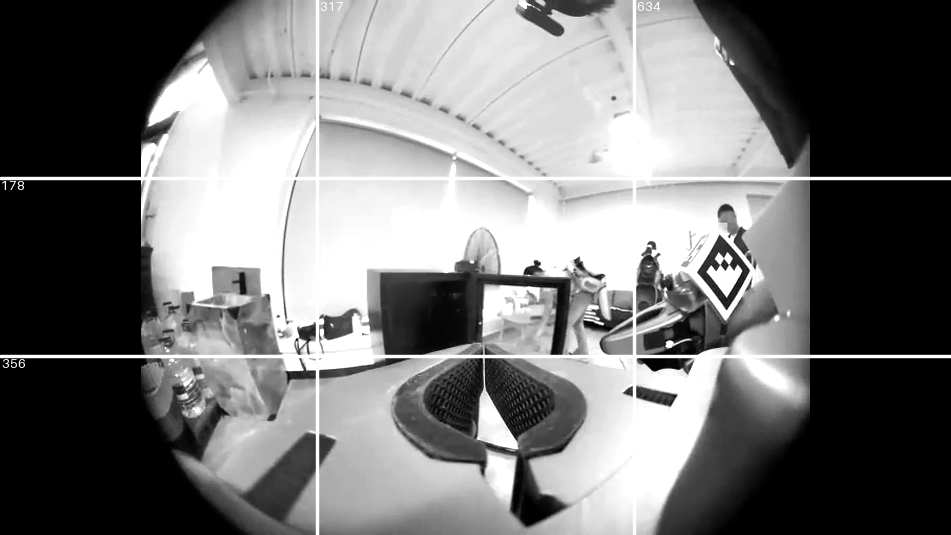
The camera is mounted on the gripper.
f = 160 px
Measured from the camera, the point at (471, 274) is 0.66 metres away.
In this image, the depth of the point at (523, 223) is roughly 2.97 metres.
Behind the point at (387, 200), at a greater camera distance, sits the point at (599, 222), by 1.41 metres.
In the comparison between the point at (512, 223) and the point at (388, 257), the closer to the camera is the point at (388, 257).
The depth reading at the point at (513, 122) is 1.64 metres.
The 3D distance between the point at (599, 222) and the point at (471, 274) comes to 3.58 metres.
